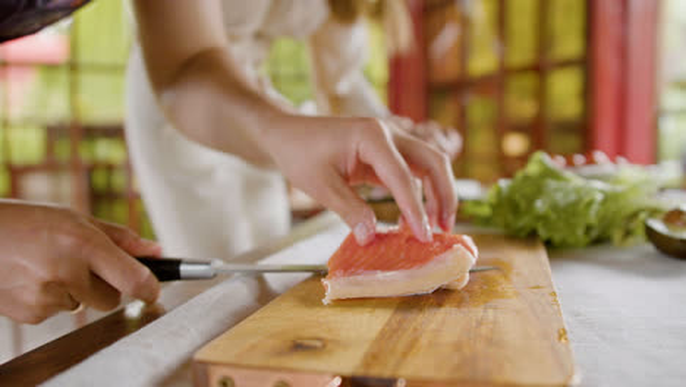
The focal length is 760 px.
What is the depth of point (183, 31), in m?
0.715
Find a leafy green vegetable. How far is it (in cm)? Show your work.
Position in the image: (569, 204)
Edges: (463, 204), (660, 208)
Size in the image = √((660 - 463)² + (208 - 204)²) = 197 px
Actual size ≈ 20.0 cm
Distance from the camera = focal length × actual size / size in the image = 760 × 20.0 / 197 = 77.2 cm
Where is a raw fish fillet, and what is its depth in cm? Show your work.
Position in the image: (399, 266)
Edges: (323, 279), (477, 255)
Size in the image = √((477 - 323)² + (279 - 255)²) = 156 px
Actual size ≈ 11.9 cm
Distance from the camera = focal length × actual size / size in the image = 760 × 11.9 / 156 = 58.0 cm
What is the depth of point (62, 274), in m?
0.506
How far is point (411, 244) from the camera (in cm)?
61.1
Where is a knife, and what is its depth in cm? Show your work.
Position in the image: (227, 268)
Edges: (137, 257), (494, 268)
Size in the image = √((494 - 137)² + (268 - 257)²) = 357 px
Actual size ≈ 27.9 cm
Distance from the camera = focal length × actual size / size in the image = 760 × 27.9 / 357 = 59.4 cm
